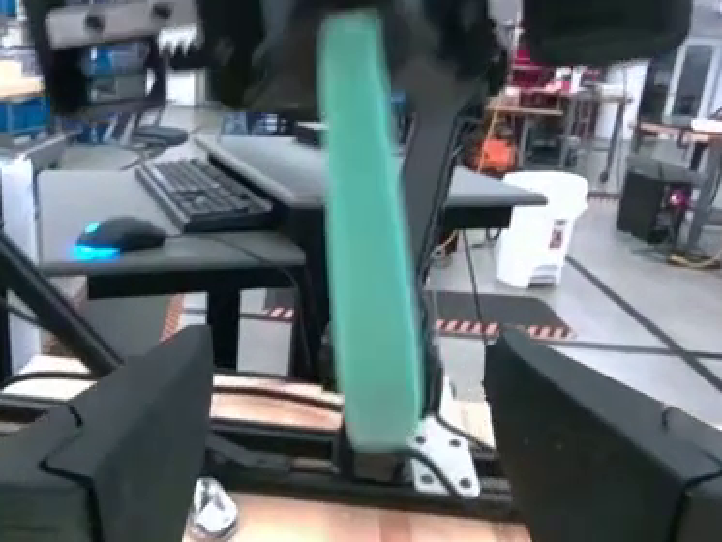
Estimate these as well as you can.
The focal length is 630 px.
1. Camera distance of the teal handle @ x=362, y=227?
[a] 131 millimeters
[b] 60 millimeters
a
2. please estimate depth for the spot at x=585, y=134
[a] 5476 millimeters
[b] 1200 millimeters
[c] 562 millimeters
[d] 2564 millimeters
a
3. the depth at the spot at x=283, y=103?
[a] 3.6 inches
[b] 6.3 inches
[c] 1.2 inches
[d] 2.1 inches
b
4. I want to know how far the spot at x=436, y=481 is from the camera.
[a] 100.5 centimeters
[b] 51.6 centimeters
b
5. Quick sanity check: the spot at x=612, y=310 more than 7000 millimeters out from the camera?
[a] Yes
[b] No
b
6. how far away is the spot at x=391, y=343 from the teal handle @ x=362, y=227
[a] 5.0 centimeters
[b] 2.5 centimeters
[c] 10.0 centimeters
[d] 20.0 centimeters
b
